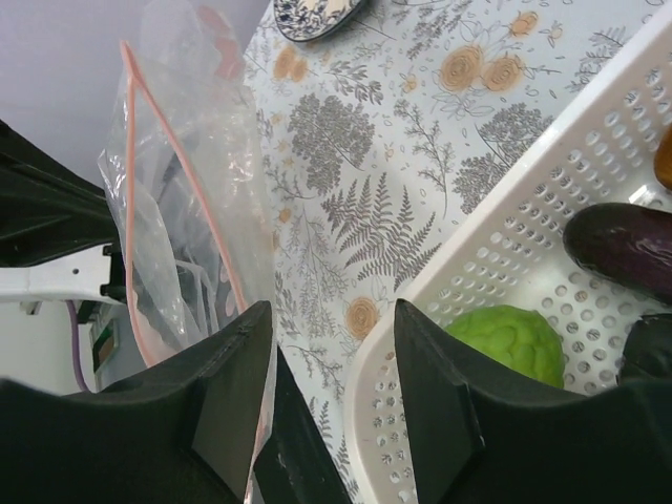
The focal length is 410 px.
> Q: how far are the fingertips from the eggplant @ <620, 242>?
about 6.4 inches
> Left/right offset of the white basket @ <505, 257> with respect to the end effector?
4.2 inches to the right
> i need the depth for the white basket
about 10.1 inches
